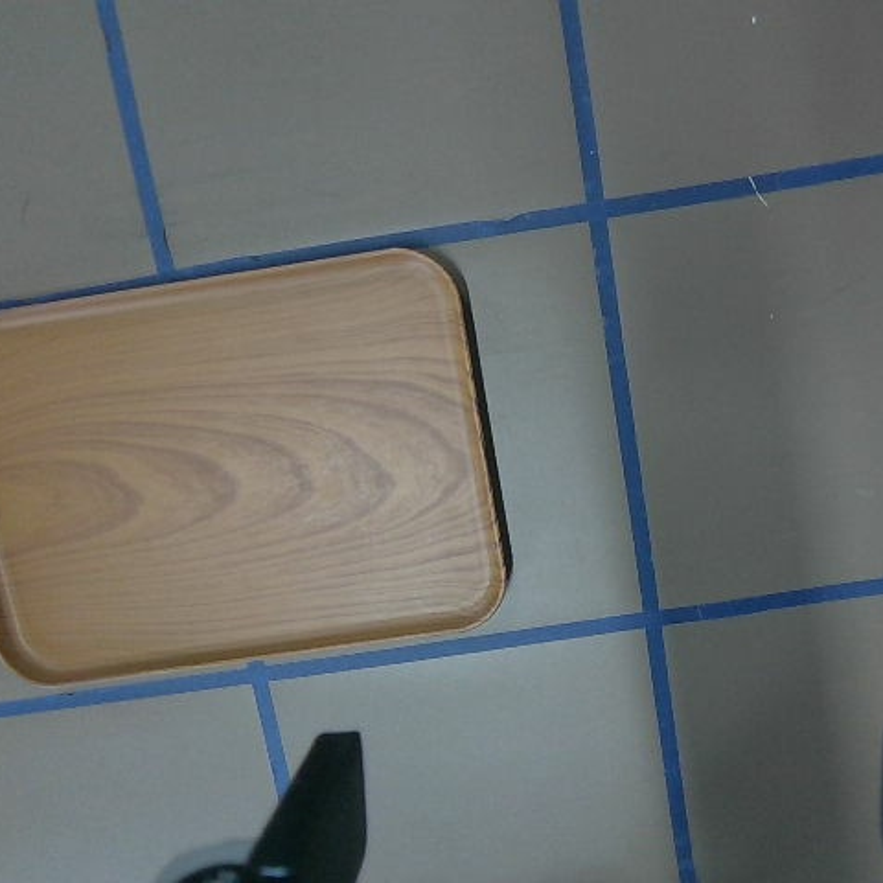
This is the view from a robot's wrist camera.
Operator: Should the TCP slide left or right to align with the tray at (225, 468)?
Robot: left
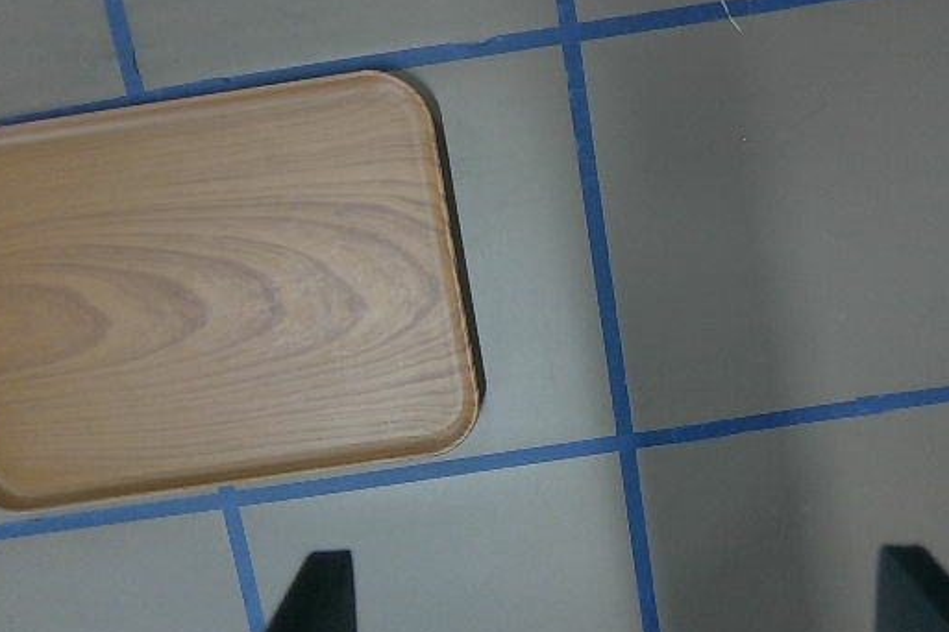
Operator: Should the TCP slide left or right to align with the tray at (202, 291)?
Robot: left
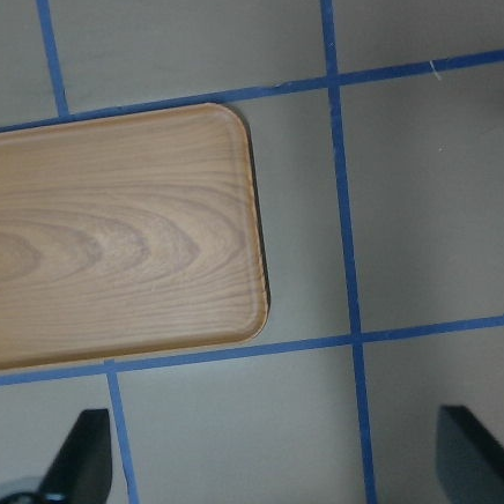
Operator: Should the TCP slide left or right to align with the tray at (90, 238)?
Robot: left
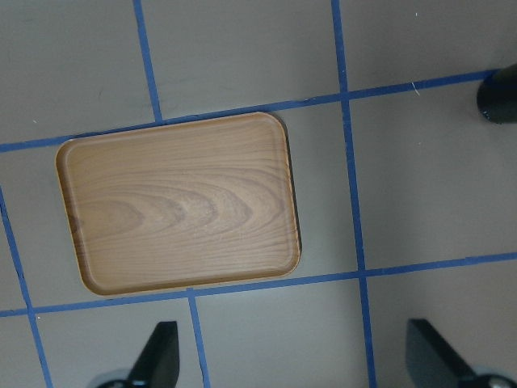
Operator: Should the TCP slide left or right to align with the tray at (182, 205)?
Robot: left
